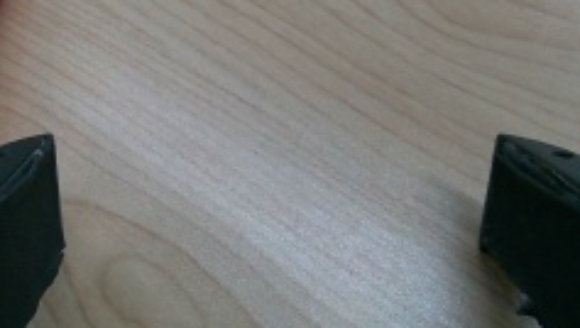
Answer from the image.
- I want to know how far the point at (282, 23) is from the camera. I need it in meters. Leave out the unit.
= 0.136
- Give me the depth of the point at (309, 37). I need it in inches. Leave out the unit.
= 5.3
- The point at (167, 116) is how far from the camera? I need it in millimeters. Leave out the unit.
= 124
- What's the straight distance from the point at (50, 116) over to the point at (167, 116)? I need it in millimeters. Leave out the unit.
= 29
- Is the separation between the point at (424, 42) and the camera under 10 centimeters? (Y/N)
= N
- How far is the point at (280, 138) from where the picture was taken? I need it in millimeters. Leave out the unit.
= 122
